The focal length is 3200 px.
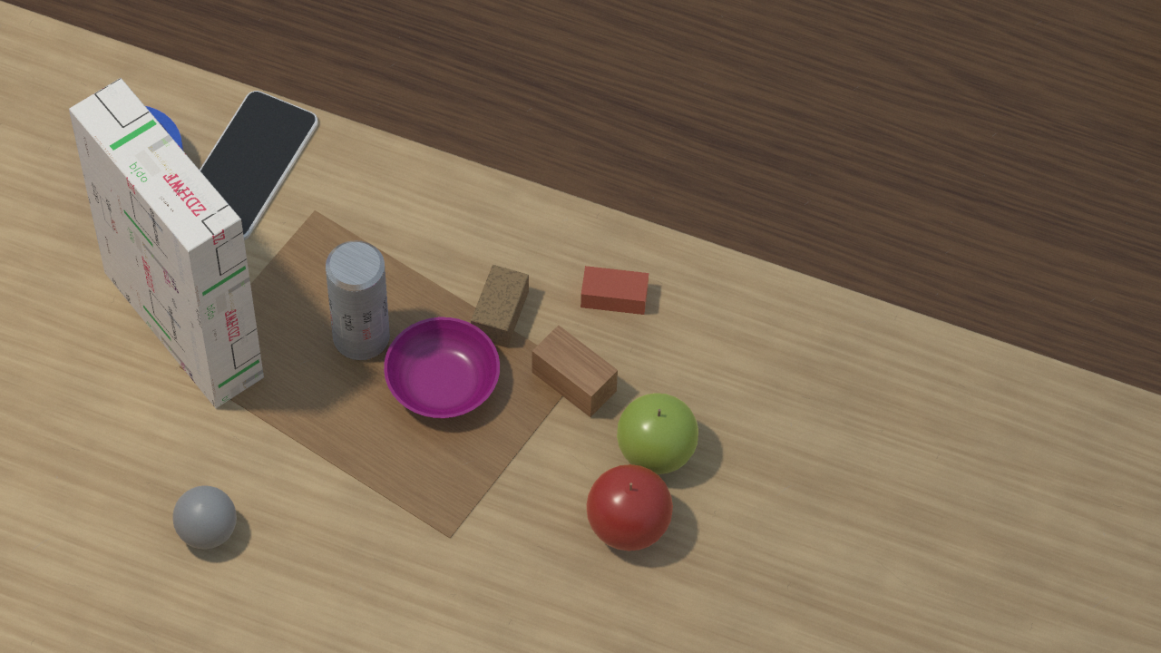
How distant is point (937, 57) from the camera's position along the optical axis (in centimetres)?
397.8

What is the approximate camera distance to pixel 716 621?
2.848 metres

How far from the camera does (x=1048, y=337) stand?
12.394 feet

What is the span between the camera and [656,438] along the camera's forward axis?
112.91 inches

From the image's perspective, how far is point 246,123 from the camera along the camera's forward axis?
3.098m

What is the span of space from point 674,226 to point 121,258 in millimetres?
1064

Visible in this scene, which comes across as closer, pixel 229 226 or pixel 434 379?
pixel 229 226

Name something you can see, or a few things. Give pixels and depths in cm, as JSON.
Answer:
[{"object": "box", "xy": [169, 241], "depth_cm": 274.4}, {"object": "block", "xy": [614, 290], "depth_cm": 299.0}]

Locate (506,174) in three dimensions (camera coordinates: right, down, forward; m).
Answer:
(-0.071, -0.146, 3.082)

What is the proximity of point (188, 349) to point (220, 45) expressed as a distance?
1130mm

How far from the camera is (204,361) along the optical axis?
2.879 meters

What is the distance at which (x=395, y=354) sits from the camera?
2956 mm

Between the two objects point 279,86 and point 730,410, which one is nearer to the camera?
point 730,410

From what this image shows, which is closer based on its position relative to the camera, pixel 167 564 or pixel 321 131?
pixel 167 564

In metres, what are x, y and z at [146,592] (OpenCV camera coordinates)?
(-0.387, 0.237, 2.854)

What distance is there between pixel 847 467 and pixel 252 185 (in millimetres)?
632

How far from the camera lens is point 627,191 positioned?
152.44 inches

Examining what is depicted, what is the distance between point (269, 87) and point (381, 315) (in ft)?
3.537
